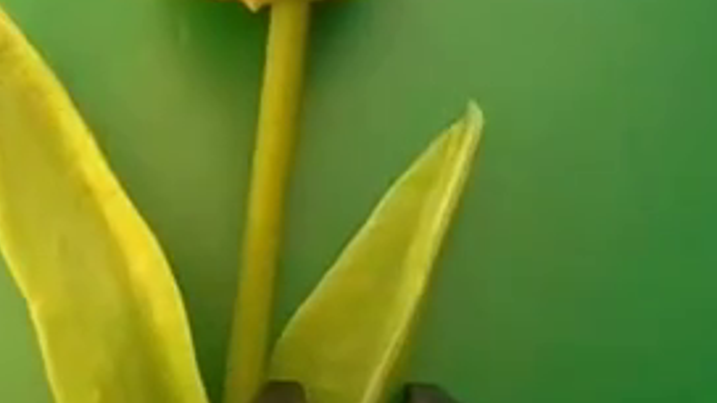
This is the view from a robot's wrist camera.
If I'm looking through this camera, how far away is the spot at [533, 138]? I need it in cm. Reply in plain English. The range from the camera to the spot at [533, 138] is 11.7 cm.
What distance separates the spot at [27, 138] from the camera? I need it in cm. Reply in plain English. The z-distance from the camera to the spot at [27, 138] is 9.7 cm.
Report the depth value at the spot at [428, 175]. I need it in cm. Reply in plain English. Relative to the camera, the spot at [428, 175] sits at a depth of 11.0 cm.
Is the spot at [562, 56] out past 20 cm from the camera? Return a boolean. False
